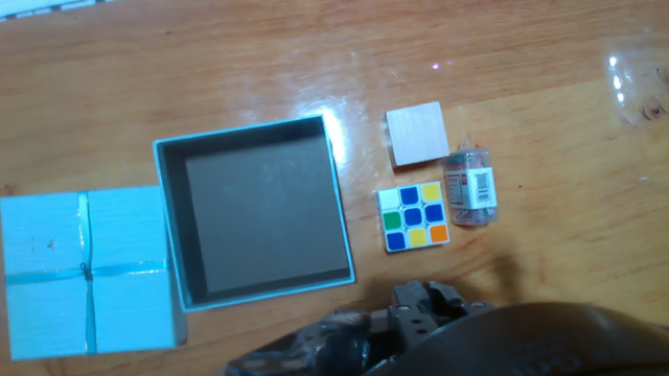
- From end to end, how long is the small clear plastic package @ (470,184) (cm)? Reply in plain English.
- The span of the small clear plastic package @ (470,184) along its longest direction is 6.9 centimeters.
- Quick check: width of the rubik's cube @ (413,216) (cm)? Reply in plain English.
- The width across the rubik's cube @ (413,216) works out to 5.6 centimeters.
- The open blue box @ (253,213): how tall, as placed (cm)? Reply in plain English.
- The open blue box @ (253,213) rises 6.0 centimeters from the table.
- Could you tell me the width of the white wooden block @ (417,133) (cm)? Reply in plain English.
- To grasp the white wooden block @ (417,133), the gripper must open about 4.9 centimeters.
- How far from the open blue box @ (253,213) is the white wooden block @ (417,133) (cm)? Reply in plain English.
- The 3D distance between the white wooden block @ (417,133) and the open blue box @ (253,213) comes to 17.7 centimeters.
